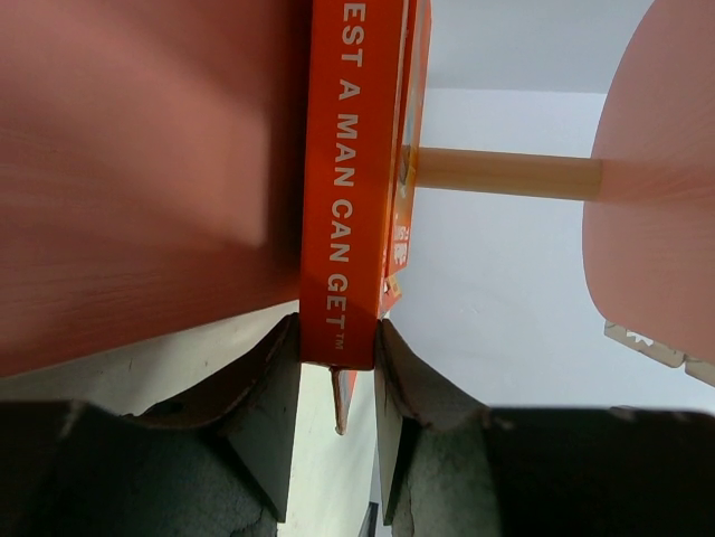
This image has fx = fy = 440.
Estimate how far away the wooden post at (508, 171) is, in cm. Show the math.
True size ≈ 2.7 cm
Opposite edges: (507, 192), (510, 153)
Size in pixels = √((510 − 507)² + (192 − 153)²) = 39 px
Distance = focal length × true size / size in pixels = 440 × 2.7 / 39 = 30.5 cm
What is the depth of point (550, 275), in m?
0.699
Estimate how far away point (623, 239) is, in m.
0.240
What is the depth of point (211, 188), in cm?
11.1
